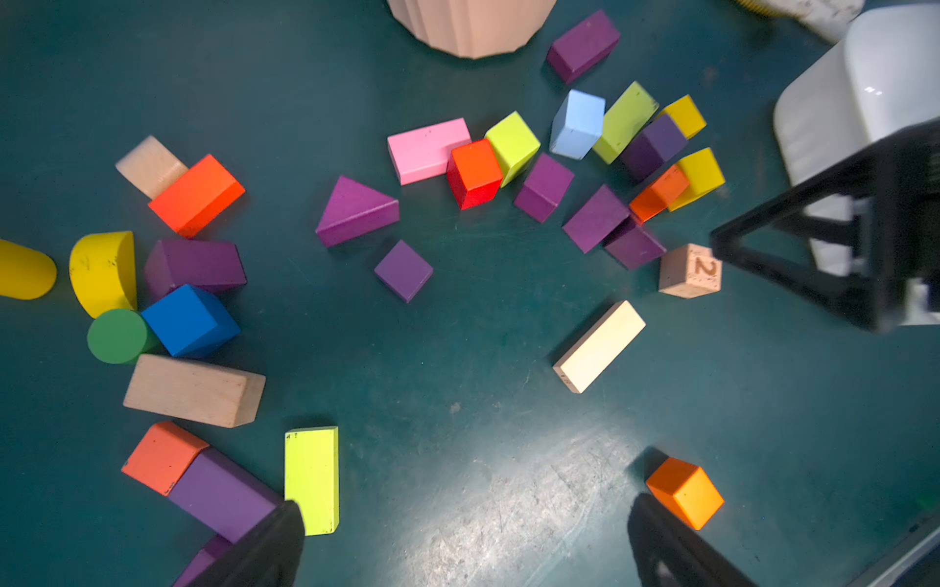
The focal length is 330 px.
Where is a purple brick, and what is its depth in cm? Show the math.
Location: (579, 50)
Endpoints: (554, 68), (612, 24)
Size in the image = √((612 - 554)² + (68 - 24)²) = 73 px
Actual size ≈ 6.1 cm
Depth = focal length × actual size / size in the image = 330 × 6.1 / 73 = 27.6 cm
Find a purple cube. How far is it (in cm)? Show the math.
Location: (550, 178)
Endpoints: (526, 179), (561, 199)
Size in the image = √((561 - 526)² + (199 - 179)²) = 40 px
Actual size ≈ 2.9 cm
Depth = focal length × actual size / size in the image = 330 × 2.9 / 40 = 23.9 cm
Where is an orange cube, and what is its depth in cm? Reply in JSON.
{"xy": [680, 485], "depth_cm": 23.0}
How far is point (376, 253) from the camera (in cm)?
24.0
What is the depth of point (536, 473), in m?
0.242
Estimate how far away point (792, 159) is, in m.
0.296
